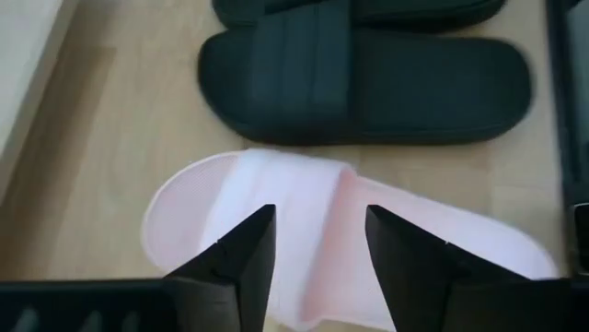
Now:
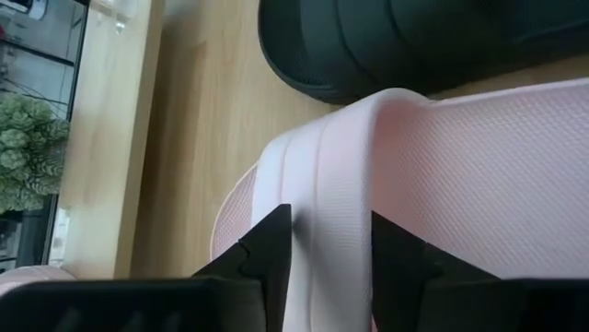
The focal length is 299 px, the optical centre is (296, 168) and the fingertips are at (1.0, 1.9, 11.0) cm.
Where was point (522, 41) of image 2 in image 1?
[365, 133]
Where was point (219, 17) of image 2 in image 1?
[136, 31]
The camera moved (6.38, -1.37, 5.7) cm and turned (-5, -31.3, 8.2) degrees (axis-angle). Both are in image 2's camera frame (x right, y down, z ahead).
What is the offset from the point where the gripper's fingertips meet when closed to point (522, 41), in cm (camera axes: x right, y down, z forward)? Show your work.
In image 1: (365, 133)
Lens distortion: too large to triangulate
Depth by eye ≈ 9.8 cm
Right of the camera = (x − centre x) × depth ÷ focal length = (522 − 296) × 9.8 ÷ 299 = 7.4 cm
Down from the camera = (y − centre y) × depth ÷ focal length = (41 − 168) × 9.8 ÷ 299 = -4.2 cm
Offset = (right, down, depth) − fingertips = (7.4, -4.2, 9.8) − (1.0, 1.9, 11.0) = (6.4, -6.1, -1.2) cm
Between the fingers? no
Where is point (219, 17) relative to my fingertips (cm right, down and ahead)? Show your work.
In image 1: (136, 31)
Lens distortion: small
Corrected for the turn = (136, 31) rotated by (5, 31.3, -8.2) degrees = (292, 30)
Disparity in x = 292 − 219 = 73 px
Pixels from centre = 292 − 296 = -4 px
Depth = (focal length × move right − pixels from centre × move ahead) ÷ disparity = (299 × 6.38 − (-4) × 5.7) ÷ 73 = (1907.62 − (-22.8)) ÷ 73 = 1930.42 ÷ 73 = 26.4 cm
Right of the camera ≈ -6.9 cm
Down from the camera ≈ -13.5 cm
Offset = (right, down, depth) − fingertips = (-6.9, -13.5, 26.4) − (1.0, 1.9, 11.0) = (-7.9, -15.4, 15.4) cm
Between the fingers? no
